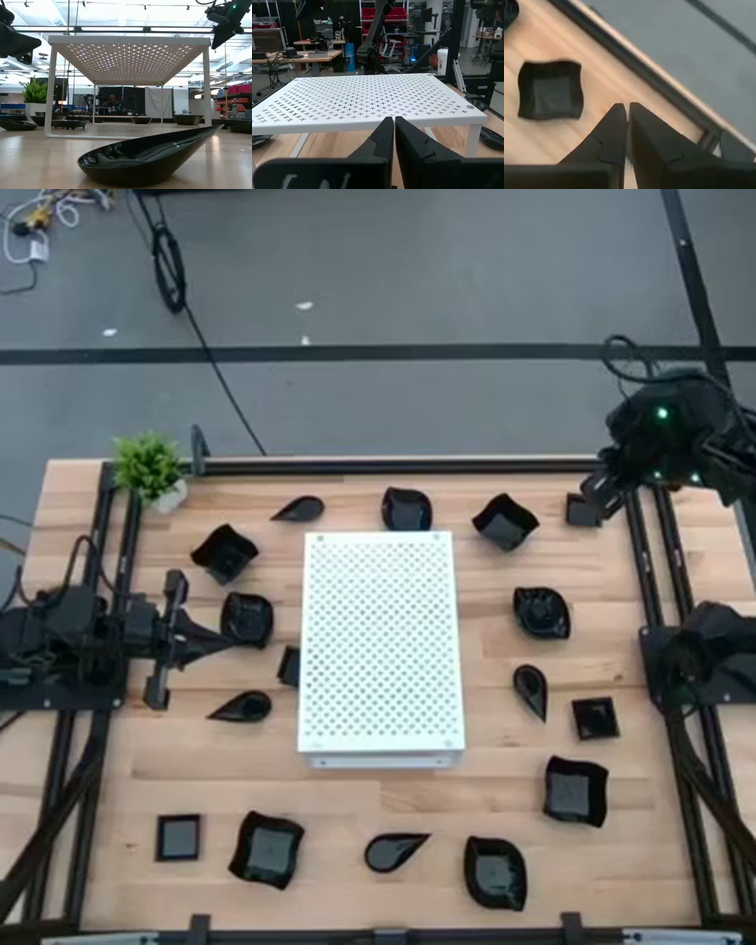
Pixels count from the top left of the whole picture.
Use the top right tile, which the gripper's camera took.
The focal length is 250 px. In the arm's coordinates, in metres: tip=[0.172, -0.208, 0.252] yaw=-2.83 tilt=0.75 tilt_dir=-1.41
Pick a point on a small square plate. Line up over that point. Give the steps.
Small square plate: pixel (550, 89)
Going straight down, the gripper lands at: (587, 151)
Gap right in the picture ≈ -0.059 m
Gap up in the picture ≈ 0.090 m
Picture right, in the arm's axes = (cos(yaw), sin(yaw)) = (cos(-2.83), sin(-2.83)) = (-0.952, -0.307)
Picture up, in the arm's axes = (-sin(yaw), cos(yaw)) = (0.307, -0.952)
Move = gap right · picture right + gap up · picture up = -0.059 · (-0.952, -0.307) + 0.090 · (0.307, -0.952) = (0.084, -0.068) m
Target = tip + move = (0.172, -0.208) + (0.084, -0.068) = (0.256, -0.276) m
Distance to move = √(0.084² + (-0.068)²) = 0.108 m
Lined up before the move (within 0.02 m)? 0.108 ≥ 0.02, so no
